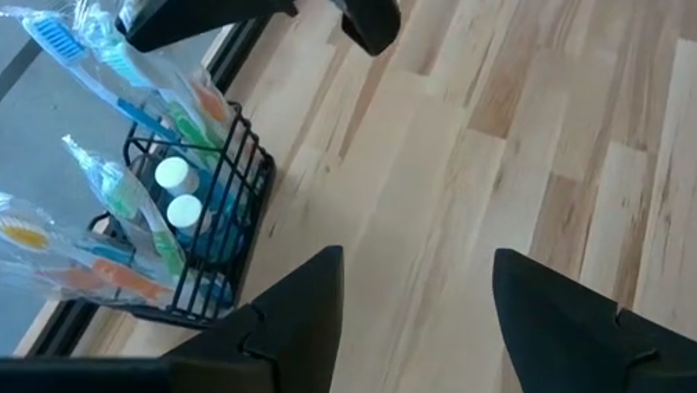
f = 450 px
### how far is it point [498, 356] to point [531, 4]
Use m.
0.361

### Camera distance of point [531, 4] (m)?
0.464

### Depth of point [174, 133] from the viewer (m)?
0.315

